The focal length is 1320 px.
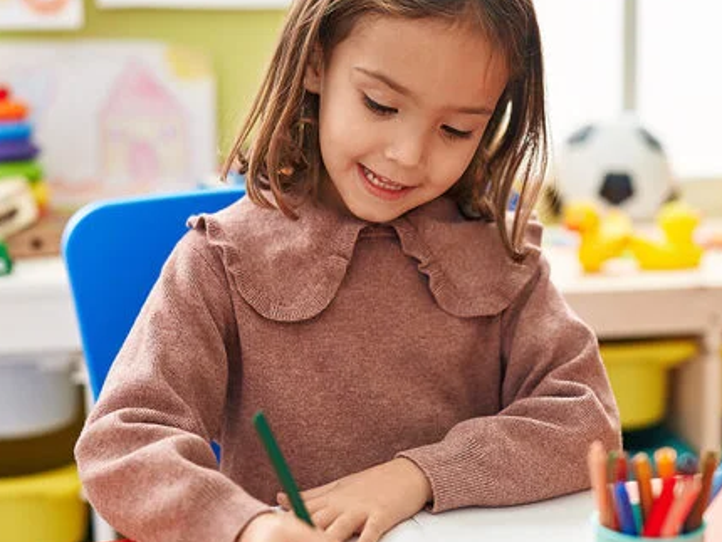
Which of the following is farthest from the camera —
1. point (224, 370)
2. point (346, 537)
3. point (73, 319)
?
point (73, 319)

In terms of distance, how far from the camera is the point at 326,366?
104 cm

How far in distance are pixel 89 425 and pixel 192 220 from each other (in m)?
0.22

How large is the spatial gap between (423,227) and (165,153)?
3.98ft

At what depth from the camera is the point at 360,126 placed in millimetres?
1002

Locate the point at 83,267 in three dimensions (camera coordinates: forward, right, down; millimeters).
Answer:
(1160, -242, -3)

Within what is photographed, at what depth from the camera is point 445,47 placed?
98cm

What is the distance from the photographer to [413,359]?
3.47 feet

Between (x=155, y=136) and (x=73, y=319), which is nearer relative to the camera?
(x=73, y=319)

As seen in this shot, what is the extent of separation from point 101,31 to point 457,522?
5.01 feet

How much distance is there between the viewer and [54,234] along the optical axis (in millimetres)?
1997

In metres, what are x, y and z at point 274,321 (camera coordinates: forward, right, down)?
(1.03, -0.07, 0.04)

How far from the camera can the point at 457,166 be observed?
103 cm

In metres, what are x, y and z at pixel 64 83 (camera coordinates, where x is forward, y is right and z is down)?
(2.19, -0.49, -0.31)

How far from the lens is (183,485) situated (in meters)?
0.82

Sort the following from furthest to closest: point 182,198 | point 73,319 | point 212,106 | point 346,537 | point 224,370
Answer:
point 212,106, point 73,319, point 182,198, point 224,370, point 346,537

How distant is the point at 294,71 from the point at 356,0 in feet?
0.26

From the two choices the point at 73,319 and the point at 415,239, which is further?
the point at 73,319

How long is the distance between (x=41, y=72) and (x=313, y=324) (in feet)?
4.25

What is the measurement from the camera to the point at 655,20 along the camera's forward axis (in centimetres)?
246

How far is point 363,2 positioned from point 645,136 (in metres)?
1.38

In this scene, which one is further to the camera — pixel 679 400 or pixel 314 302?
pixel 679 400

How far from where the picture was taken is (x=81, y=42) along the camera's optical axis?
7.21 feet
